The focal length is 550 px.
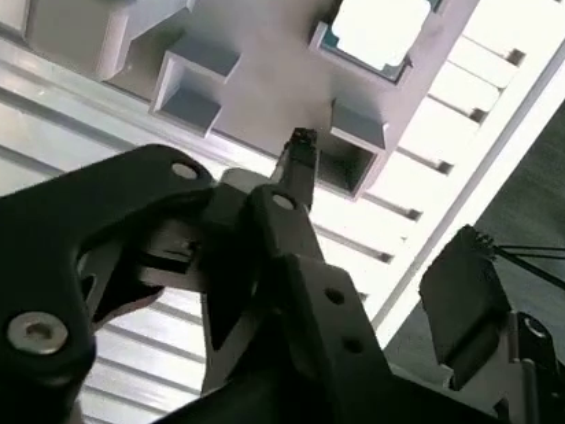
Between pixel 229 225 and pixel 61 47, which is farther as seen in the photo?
pixel 61 47

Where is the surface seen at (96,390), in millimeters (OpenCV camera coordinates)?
(-163, 158, 490)

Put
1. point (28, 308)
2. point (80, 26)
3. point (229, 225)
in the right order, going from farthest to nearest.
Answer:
point (80, 26) > point (229, 225) > point (28, 308)

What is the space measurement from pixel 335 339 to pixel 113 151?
32.2cm

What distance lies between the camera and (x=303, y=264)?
0.300ft

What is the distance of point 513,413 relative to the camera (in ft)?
0.281

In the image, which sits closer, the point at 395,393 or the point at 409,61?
the point at 395,393

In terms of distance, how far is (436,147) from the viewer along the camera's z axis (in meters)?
0.345

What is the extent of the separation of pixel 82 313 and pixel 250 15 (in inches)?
10.66

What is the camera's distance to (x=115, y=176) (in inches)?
3.90

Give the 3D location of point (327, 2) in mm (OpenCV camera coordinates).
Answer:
(25, -115, 304)

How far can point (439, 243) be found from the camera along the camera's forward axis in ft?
1.244

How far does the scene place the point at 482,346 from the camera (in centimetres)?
12.3

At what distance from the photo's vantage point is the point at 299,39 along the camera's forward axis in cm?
31.6

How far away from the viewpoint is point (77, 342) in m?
0.067

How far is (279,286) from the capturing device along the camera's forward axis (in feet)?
0.294

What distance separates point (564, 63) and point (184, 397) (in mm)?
396

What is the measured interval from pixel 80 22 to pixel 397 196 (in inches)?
9.27

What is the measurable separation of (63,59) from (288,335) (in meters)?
0.149

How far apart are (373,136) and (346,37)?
2.18 inches

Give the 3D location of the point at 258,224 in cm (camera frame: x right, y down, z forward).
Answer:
(-0.4, 0.2, 10.5)

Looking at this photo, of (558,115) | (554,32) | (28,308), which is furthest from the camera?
(558,115)

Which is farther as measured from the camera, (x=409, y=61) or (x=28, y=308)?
(x=409, y=61)
